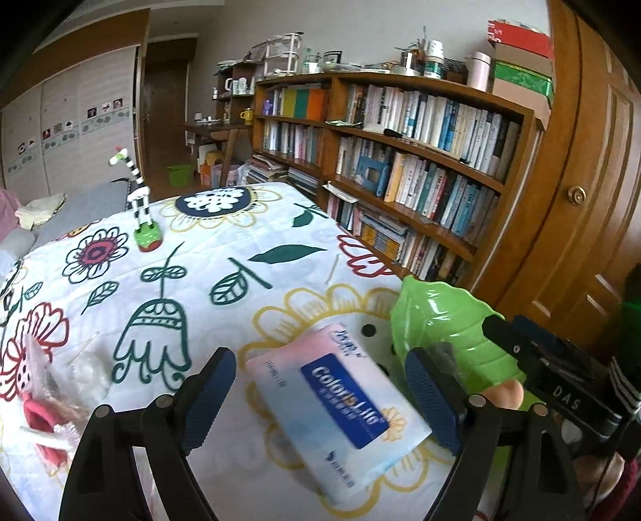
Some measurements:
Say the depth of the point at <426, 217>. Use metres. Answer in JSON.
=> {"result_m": 0.850}
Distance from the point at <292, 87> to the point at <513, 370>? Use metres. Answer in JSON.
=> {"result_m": 1.621}
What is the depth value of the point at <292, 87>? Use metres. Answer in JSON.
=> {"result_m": 1.134}
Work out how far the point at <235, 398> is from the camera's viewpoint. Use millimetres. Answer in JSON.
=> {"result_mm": 189}
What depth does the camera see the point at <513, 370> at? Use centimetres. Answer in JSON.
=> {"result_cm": 21.5}
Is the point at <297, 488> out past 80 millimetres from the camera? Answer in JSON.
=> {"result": true}
